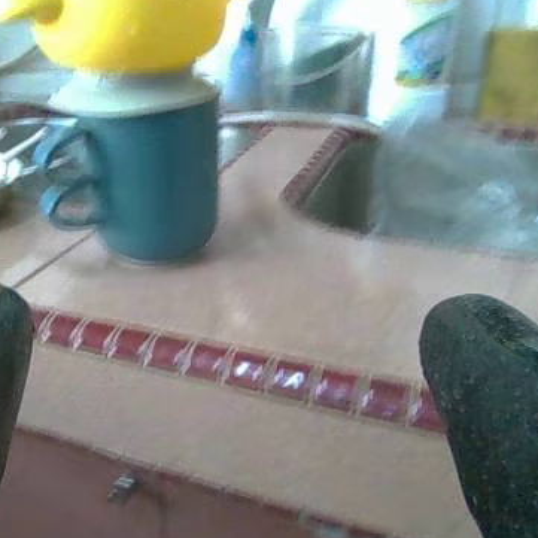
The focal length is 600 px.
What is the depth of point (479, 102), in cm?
67.0
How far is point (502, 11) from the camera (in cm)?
64.9
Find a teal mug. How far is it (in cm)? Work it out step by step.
Location: (146, 190)
Edge pixels: (41, 199), (216, 176)
Size in the image = sqrt((216 - 41)^2 + (199 - 176)^2) = 177 px
Physical size ≈ 10.0 cm
Distance from the camera = focal length * physical size / size in the image = 600 * 10.0 / 177 = 33.9 cm
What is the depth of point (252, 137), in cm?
64.2
